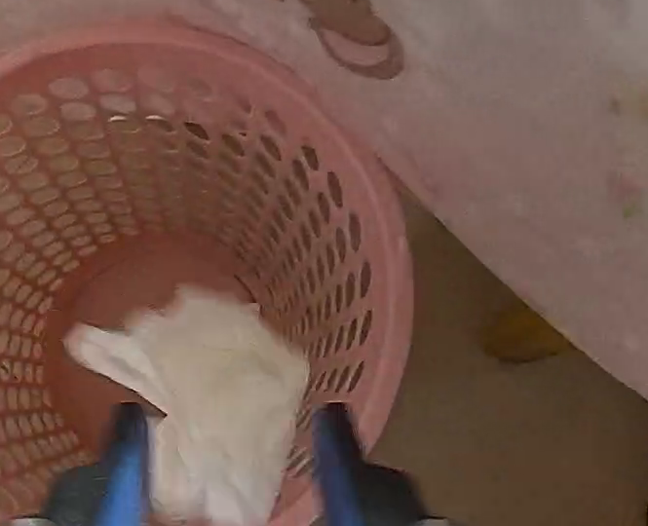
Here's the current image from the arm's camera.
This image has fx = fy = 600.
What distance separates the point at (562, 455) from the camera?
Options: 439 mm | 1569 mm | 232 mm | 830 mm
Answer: 439 mm
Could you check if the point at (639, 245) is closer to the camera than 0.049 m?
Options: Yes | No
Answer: No
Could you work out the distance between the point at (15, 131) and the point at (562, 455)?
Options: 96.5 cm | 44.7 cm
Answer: 44.7 cm
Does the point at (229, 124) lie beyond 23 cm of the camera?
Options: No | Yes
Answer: Yes
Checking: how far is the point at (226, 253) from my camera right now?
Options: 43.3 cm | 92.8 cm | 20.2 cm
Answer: 43.3 cm
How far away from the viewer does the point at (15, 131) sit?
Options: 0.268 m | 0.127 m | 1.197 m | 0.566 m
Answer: 0.268 m
